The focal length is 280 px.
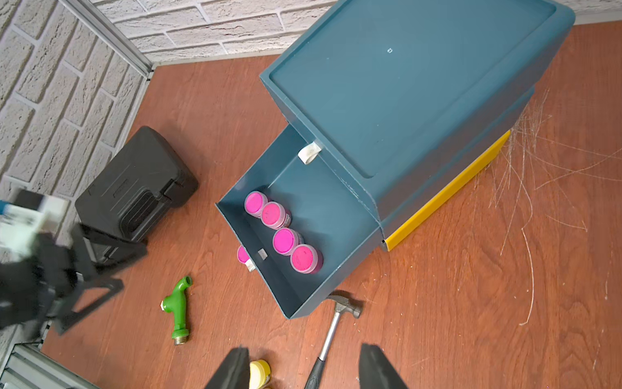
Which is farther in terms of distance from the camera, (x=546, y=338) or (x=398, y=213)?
(x=546, y=338)

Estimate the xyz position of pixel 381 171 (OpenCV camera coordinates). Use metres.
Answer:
(0.055, -0.016, 0.217)

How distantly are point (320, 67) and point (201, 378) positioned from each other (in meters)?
0.465

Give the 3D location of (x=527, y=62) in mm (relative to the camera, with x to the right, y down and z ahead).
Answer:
(161, -91, 212)

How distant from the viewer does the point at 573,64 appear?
41.2cm

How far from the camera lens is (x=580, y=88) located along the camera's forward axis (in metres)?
0.398

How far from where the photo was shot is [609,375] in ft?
0.959

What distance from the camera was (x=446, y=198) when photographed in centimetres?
37.2

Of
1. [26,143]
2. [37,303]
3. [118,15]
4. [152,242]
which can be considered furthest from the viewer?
[118,15]

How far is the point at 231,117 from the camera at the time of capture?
59.8 cm

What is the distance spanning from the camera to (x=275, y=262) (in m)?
0.387

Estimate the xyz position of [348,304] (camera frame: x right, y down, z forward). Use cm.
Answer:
(5.3, 14.6, 38.8)

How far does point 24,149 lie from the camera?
23.31 inches

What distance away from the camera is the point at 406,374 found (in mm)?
349

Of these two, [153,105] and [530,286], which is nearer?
[530,286]

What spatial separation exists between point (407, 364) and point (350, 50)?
0.356m

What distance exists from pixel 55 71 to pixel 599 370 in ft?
3.476

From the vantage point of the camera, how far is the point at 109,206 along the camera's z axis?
536 millimetres

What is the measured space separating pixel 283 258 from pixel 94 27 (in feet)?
2.505

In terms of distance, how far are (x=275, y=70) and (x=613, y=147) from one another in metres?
0.433

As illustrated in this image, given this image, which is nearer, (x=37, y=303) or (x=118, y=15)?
(x=37, y=303)

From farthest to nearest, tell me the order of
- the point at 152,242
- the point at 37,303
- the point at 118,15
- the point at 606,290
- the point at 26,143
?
1. the point at 118,15
2. the point at 26,143
3. the point at 152,242
4. the point at 606,290
5. the point at 37,303

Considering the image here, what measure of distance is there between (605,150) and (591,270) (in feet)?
0.486
